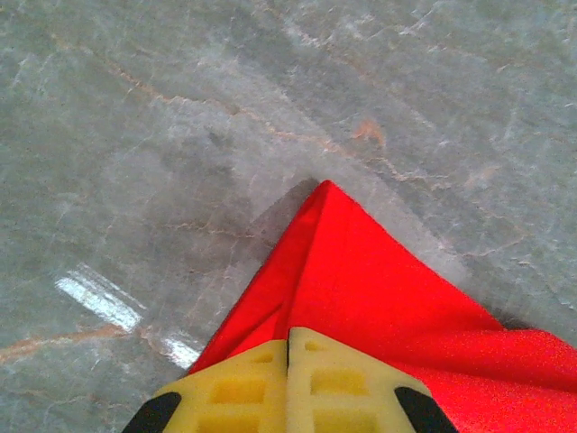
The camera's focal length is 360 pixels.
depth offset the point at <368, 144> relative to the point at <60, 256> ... 0.025 metres
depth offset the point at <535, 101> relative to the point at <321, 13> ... 0.035 metres
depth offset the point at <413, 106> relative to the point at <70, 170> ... 0.032 metres
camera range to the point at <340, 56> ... 0.176 metres
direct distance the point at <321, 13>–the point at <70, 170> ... 0.138 metres
